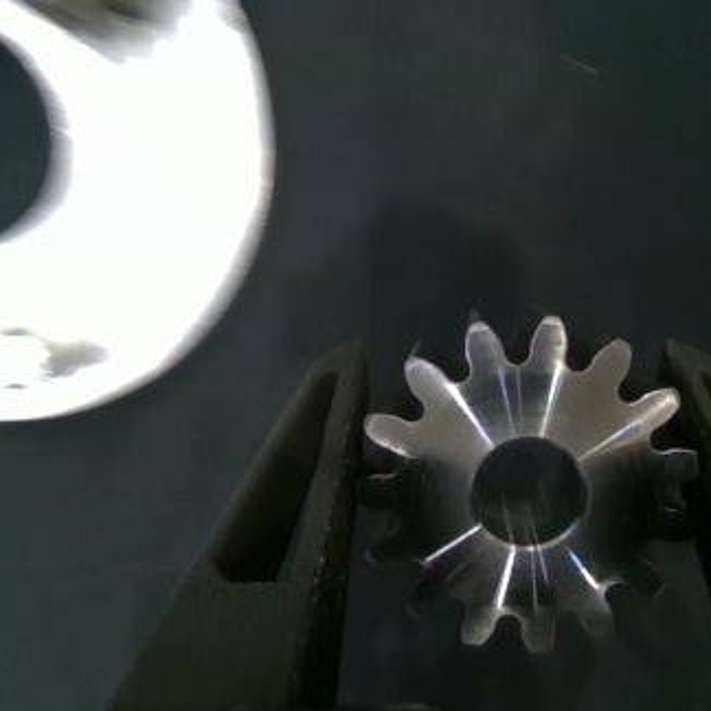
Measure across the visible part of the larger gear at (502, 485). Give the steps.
Actual size: about 4.2 cm
Opposite edges: (380, 490), (685, 479)
Size in pixels = sqrt((685 - 380)^2 + (490 - 479)^2) = 305 px
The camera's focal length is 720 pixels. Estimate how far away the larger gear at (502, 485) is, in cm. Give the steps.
Distance from the camera = focal length * actual size / size in pixels = 720 * 4.2 / 305 = 9.9 cm
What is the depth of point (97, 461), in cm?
19.1
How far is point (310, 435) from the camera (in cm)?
9.7
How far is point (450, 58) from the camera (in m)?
0.177
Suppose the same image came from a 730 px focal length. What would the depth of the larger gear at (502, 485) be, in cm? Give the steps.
Distance from the camera = focal length * actual size / size in pixels = 730 * 4.2 / 305 = 10.1 cm
